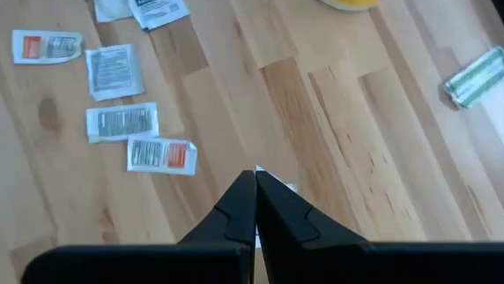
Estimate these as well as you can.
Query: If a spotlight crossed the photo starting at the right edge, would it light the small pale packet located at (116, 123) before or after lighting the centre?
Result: After
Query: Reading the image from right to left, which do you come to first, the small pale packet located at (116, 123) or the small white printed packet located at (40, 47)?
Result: The small pale packet
